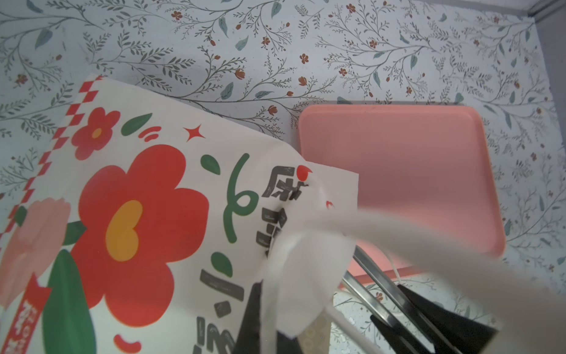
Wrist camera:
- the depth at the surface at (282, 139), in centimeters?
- 32.9 cm
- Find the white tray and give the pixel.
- no white tray visible
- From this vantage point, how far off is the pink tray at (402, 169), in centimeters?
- 38.2 cm
